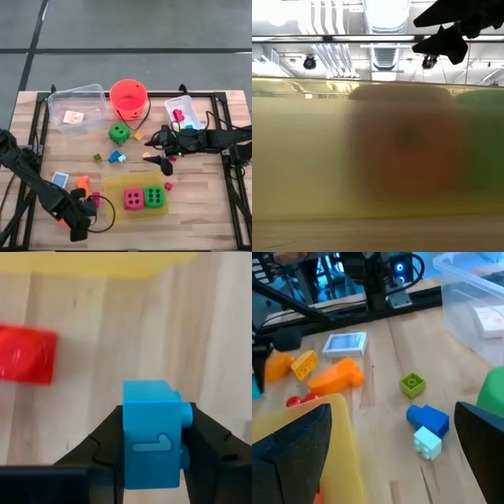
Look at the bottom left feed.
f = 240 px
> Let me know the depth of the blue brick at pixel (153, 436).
Approximately 8.0 centimeters.
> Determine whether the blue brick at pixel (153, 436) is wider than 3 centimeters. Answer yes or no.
no
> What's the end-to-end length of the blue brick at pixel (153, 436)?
I'd put the blue brick at pixel (153, 436) at 4.1 centimeters.
